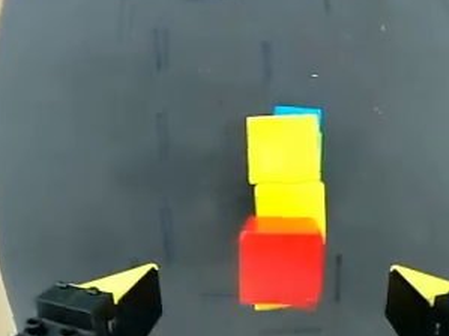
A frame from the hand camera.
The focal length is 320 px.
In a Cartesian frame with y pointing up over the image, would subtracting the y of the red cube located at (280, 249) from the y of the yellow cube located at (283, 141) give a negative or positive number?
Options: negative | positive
positive

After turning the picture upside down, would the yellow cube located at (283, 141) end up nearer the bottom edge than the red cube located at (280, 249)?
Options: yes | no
yes

